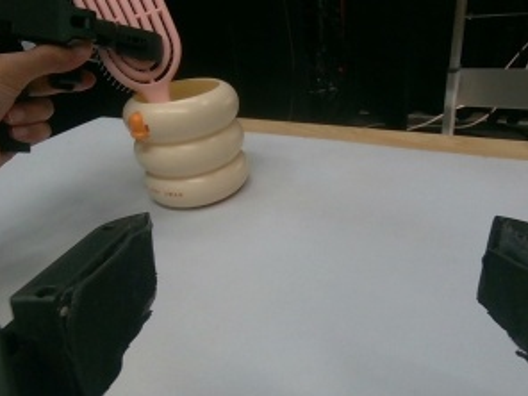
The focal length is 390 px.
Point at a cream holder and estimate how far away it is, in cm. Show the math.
Pixel: (184, 129)
Opposite edges: (138, 159), (239, 127)
Apparent span = √((239 − 138)² + (159 − 127)²) = 106 px
Actual span ≈ 9.3 cm
Distance = focal length × actual span / apparent span = 390 × 9.3 / 106 = 34.2 cm
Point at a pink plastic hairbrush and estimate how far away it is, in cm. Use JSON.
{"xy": [145, 75], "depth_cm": 32.5}
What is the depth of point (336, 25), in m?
1.887
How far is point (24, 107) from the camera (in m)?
0.287
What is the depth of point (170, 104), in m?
0.312
